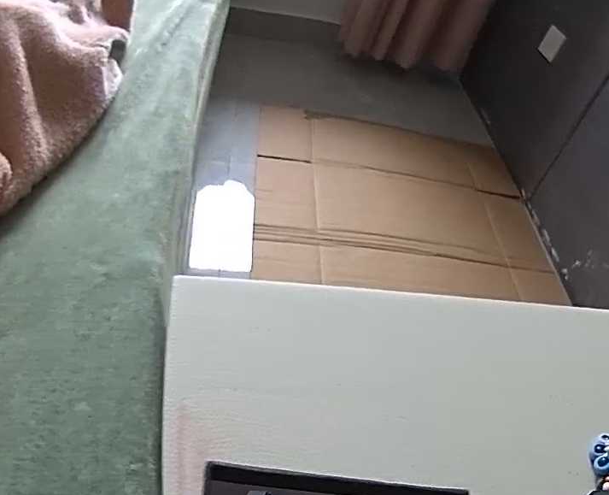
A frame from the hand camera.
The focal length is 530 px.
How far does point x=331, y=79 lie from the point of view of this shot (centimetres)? 152.4
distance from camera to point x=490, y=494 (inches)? 9.5
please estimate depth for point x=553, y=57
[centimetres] 121.5
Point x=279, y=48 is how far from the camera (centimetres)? 161.5
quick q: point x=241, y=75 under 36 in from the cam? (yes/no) No
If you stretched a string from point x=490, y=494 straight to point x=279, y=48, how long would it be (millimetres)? 1587
